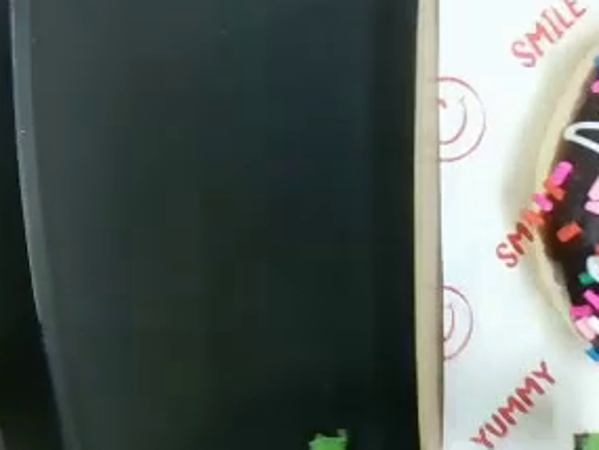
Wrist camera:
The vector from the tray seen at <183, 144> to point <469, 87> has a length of 61 millimetres.
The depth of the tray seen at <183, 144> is 159 millimetres.
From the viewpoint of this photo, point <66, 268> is 165 millimetres away.
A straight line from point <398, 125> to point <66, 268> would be 78 millimetres long.
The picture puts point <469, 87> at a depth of 157 millimetres.
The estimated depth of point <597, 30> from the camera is 157 millimetres.
